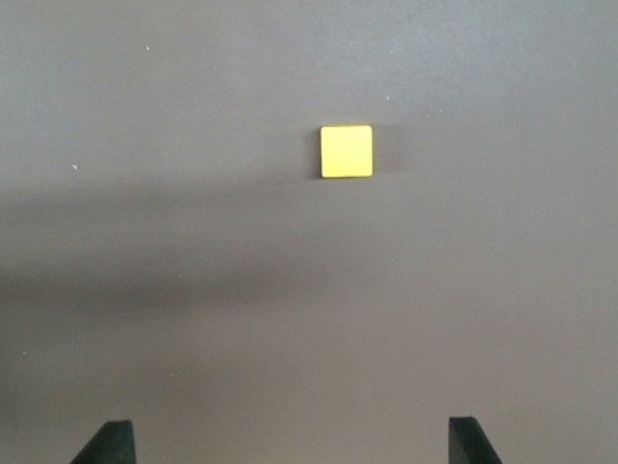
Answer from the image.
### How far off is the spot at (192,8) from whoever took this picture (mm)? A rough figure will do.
549 mm

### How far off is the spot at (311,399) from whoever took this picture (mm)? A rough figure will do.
653 mm

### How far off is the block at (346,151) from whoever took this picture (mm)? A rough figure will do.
540 mm

